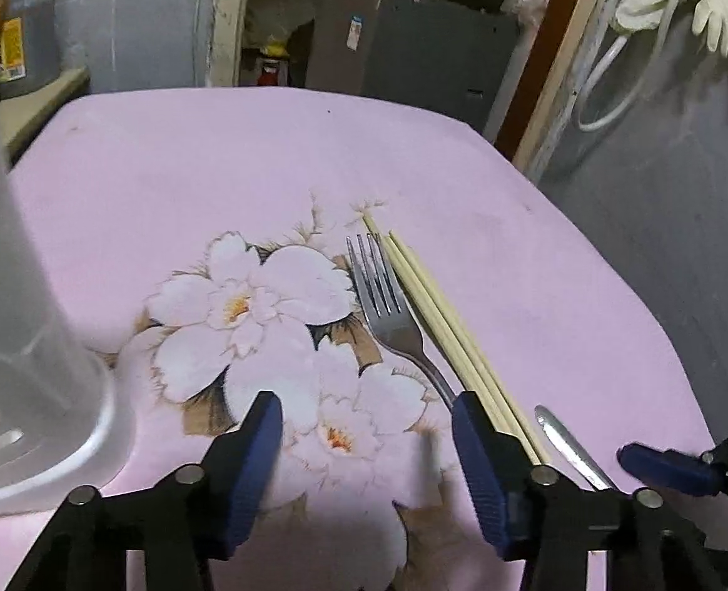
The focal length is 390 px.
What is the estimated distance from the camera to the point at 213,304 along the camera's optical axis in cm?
16.6

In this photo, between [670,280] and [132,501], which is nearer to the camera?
[132,501]

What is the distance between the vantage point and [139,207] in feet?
0.656

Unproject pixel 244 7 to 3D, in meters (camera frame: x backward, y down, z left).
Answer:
(-0.470, -0.466, 0.191)

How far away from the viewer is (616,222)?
0.741m

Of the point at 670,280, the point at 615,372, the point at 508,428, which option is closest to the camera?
the point at 508,428

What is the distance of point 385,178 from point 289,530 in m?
0.234

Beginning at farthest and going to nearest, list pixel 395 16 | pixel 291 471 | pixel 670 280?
pixel 395 16, pixel 670 280, pixel 291 471

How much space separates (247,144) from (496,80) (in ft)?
3.569

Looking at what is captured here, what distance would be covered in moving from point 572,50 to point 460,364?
0.837m

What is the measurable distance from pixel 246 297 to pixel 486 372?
0.118 metres

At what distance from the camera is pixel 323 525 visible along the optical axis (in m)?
0.112

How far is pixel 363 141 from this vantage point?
305 mm

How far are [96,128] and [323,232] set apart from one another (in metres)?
0.239

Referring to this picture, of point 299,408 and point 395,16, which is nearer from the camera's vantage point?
point 299,408

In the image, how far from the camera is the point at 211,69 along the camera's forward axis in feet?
1.658

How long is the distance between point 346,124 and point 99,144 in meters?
0.215

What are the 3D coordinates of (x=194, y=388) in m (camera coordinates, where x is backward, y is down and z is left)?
(-0.138, 0.036, 0.067)

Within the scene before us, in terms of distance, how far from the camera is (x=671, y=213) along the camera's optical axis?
59.9cm

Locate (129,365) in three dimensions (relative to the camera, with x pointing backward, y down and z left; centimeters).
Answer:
(-13.8, 2.9, 9.8)

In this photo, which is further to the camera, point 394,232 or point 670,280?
point 670,280

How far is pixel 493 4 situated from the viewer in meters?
0.863

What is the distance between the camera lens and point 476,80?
1025 millimetres
